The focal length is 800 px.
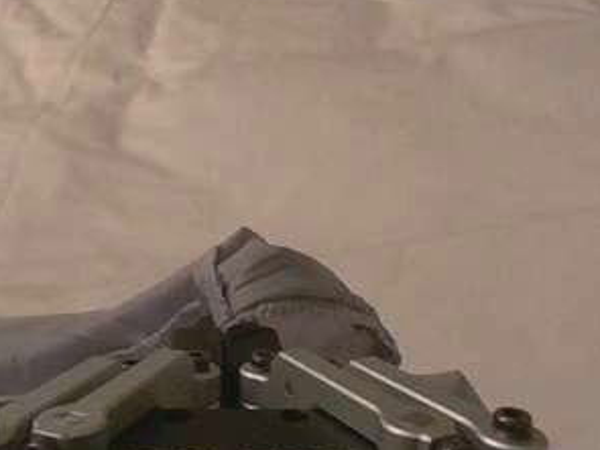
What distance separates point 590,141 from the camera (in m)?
0.620

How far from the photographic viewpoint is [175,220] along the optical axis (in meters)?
0.627

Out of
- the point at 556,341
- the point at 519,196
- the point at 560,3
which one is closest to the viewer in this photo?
the point at 556,341

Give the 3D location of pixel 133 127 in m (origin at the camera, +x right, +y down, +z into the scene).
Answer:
(-0.162, -0.095, 0.756)

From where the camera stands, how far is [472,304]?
506mm

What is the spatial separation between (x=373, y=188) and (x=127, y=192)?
0.205 metres

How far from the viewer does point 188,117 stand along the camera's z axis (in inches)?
29.69

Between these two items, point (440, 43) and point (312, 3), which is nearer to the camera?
point (440, 43)

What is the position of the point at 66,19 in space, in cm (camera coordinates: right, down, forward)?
(-32.0, -28.3, 104.6)

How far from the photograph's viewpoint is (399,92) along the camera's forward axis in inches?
28.67

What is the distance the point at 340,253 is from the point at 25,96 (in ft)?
1.513

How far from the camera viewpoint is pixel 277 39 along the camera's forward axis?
87.7cm

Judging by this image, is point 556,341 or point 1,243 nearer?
point 556,341

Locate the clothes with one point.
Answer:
(259, 284)

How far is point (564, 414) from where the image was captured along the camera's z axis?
1.424 feet

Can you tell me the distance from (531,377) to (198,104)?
0.432 meters

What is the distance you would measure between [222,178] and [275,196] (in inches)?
2.22

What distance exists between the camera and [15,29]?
105.5 centimetres
